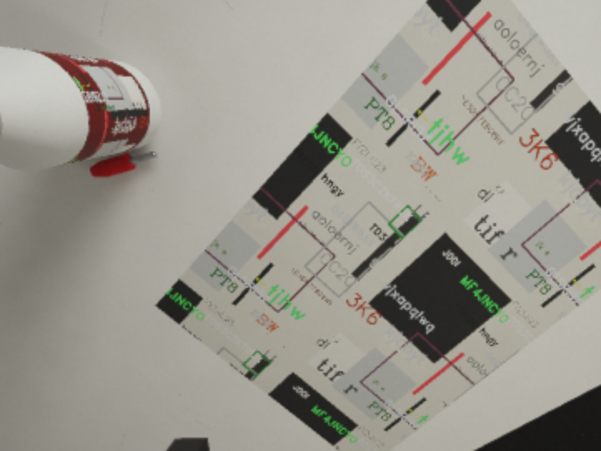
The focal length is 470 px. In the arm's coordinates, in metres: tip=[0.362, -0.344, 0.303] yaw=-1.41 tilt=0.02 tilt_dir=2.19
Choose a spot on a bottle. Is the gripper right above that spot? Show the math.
Bottle: pixel (27, 109)
Where the gripper would land: (400, 186)
Offset right in the image ≈ -0.153 m
Offset up in the image ≈ 0.053 m
Image right, in the arm's axes = (cos(yaw), sin(yaw)) = (cos(-1.41), sin(-1.41)) = (0.160, -0.987)
Image up, in the arm's axes = (-sin(yaw), cos(yaw)) = (0.987, 0.160)
Move = offset right * image right + offset up * image up = -0.153 * (0.160, -0.987) + 0.053 * (0.987, 0.160) = (0.028, 0.159) m
Target = tip + move = (0.362, -0.344) + (0.028, 0.159) = (0.390, -0.185) m
Distance to move = sqrt(0.028^2 + 0.159^2) = 0.161 m
Lined up (within 0.02 m)? 0.161 >= 0.02, so no
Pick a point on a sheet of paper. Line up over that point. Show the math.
Sheet of paper: pixel (423, 227)
Where the gripper would land: (400, 186)
Offset right in the image ≈ 0.015 m
Offset up in the image ≈ -0.027 m
Image right, in the arm's axes = (cos(yaw), sin(yaw)) = (cos(-1.41), sin(-1.41)) = (0.160, -0.987)
Image up, in the arm's axes = (-sin(yaw), cos(yaw)) = (0.987, 0.160)
Move = offset right * image right + offset up * image up = 0.015 * (0.160, -0.987) + (-0.027) * (0.987, 0.160) = (-0.024, -0.019) m
Target = tip + move = (0.362, -0.344) + (-0.024, -0.019) = (0.338, -0.363) m
Distance to move = sqrt((-0.024)^2 + (-0.019)^2) = 0.031 m
Lined up before the move (within 0.02 m)? 0.031 >= 0.02, so no
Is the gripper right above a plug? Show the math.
Plug: pixel (119, 163)
Where the gripper would land: (400, 186)
Offset right in the image ≈ -0.174 m
Offset up in the image ≈ 0.019 m
Image right, in the arm's axes = (cos(yaw), sin(yaw)) = (cos(-1.41), sin(-1.41)) = (0.160, -0.987)
Image up, in the arm's axes = (-sin(yaw), cos(yaw)) = (0.987, 0.160)
Move = offset right * image right + offset up * image up = -0.174 * (0.160, -0.987) + 0.019 * (0.987, 0.160) = (-0.009, 0.175) m
Target = tip + move = (0.362, -0.344) + (-0.009, 0.175) = (0.353, -0.169) m
Distance to move = sqrt((-0.009)^2 + 0.175^2) = 0.175 m
Lined up (within 0.02 m)? 0.175 >= 0.02, so no
